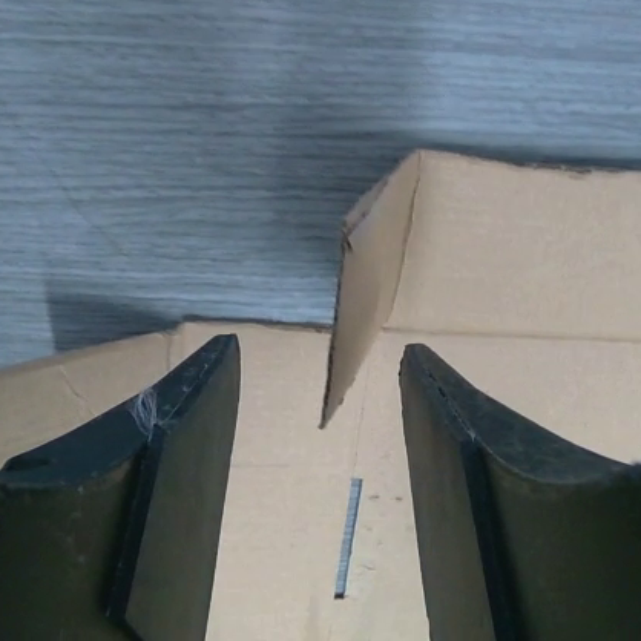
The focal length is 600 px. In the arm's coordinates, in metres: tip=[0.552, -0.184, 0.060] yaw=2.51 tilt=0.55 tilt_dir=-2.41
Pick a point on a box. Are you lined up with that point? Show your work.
Box: at (631, 310)
Spot straight below the gripper: (299, 287)
Error right in the picture ≈ 0.112 m
Error up in the picture ≈ -0.011 m
Picture right, in the arm's axes = (cos(yaw), sin(yaw)) = (cos(2.51), sin(2.51)) = (-0.807, 0.590)
Picture up, in the arm's axes = (-sin(yaw), cos(yaw)) = (-0.590, -0.807)
Move = error right × picture right + error up × picture up = 0.112 × (-0.807, 0.590) + (-0.011) × (-0.590, -0.807) = (-0.084, 0.075) m
New position = tip + move = (0.552, -0.184) + (-0.084, 0.075) = (0.468, -0.109) m
Distance to move = √((-0.084)² + 0.075²) = 0.113 m
Lined up (within 0.02 m)? 0.113 ≥ 0.02, so no
